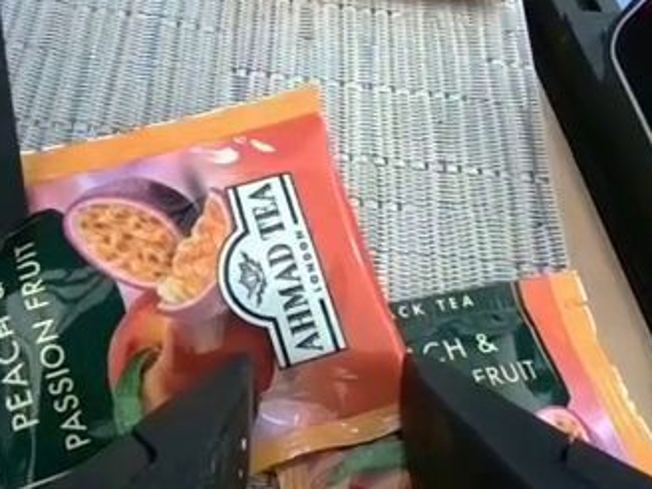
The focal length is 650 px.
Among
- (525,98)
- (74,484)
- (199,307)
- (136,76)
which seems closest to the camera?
(74,484)

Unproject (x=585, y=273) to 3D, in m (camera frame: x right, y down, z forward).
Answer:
(0.050, 0.006, 0.133)

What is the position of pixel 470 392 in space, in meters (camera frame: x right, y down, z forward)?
(0.019, 0.020, 0.088)

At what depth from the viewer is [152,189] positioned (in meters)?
0.11

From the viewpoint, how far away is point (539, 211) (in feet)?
0.45

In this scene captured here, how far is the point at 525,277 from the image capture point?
0.13m

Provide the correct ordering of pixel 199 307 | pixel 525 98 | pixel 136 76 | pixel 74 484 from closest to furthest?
pixel 74 484
pixel 199 307
pixel 136 76
pixel 525 98

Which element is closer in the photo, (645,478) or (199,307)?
(645,478)

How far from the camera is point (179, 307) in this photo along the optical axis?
0.10 meters

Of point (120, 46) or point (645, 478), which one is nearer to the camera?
point (645, 478)

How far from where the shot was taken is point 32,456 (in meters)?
0.09

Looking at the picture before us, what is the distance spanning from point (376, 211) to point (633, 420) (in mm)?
58

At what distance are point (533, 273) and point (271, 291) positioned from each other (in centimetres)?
5.3

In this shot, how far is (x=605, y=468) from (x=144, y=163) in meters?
0.09

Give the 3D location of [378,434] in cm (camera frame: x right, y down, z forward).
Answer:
(0.8, 3.0, 10.3)

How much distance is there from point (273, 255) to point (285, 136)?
0.03 metres

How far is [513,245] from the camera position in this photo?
132 millimetres

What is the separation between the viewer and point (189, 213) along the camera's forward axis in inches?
4.42

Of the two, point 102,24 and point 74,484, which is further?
point 102,24

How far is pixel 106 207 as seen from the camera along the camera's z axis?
0.11 m

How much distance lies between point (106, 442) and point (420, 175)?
3.13 inches

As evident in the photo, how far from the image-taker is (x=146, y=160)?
0.376 ft

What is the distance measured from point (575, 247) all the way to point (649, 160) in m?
0.03
